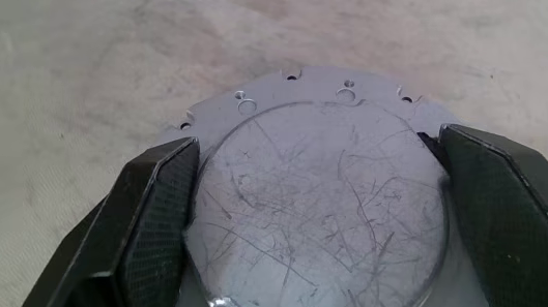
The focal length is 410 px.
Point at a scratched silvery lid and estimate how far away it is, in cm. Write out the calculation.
Position in the image: (316, 235)
Endpoints: (195, 194), (444, 249)
Span in the image = sqrt((444 - 195)^2 + (249 - 194)^2) = 255 px
Physical span: about 5.4 cm
Distance = focal length * physical span / span in the image = 410 * 5.4 / 255 = 8.7 cm
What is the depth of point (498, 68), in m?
0.161
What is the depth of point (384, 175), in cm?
9.2
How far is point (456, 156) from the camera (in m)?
0.092
